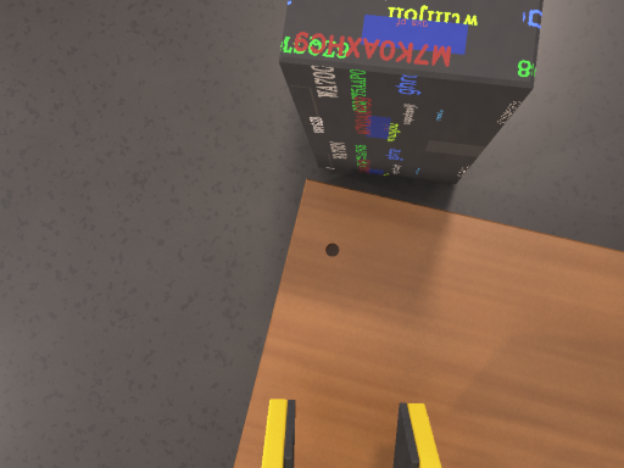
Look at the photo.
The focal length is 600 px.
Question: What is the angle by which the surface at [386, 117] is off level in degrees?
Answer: 90

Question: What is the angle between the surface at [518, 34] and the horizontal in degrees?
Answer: 0

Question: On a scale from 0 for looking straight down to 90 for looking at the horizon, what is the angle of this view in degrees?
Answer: 8

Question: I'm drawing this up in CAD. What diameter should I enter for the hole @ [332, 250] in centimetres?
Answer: 0.4

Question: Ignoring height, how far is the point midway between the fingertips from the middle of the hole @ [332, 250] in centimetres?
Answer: 4.8

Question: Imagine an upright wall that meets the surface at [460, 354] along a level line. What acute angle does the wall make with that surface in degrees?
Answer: 90

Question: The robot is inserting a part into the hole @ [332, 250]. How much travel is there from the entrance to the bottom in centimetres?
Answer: 0.5

